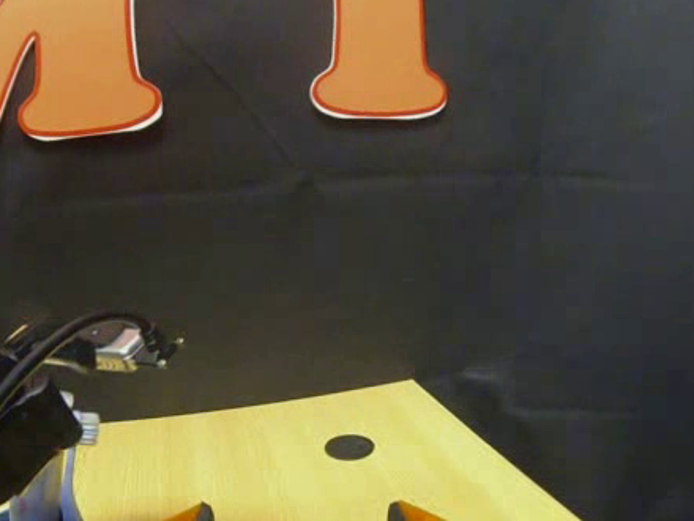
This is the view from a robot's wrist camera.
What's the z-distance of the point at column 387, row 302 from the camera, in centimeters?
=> 56.9 cm
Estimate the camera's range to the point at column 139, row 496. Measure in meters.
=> 0.371 m
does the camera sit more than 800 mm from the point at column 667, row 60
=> No
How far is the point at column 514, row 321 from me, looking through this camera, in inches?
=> 24.3 in
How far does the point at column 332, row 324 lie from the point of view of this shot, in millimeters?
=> 559 mm
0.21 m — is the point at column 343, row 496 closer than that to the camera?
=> No
